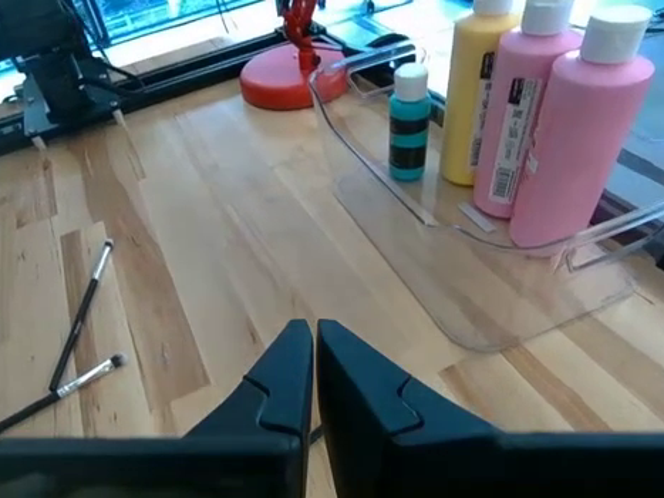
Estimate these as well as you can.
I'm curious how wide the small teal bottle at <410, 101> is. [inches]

1.3 inches

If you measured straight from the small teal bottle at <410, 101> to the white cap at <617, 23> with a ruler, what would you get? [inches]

6.2 inches

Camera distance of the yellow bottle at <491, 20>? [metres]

0.318 metres

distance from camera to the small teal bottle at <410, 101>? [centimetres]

37.9 centimetres

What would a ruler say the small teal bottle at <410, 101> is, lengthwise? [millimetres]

103 millimetres

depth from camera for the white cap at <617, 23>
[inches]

9.3 inches

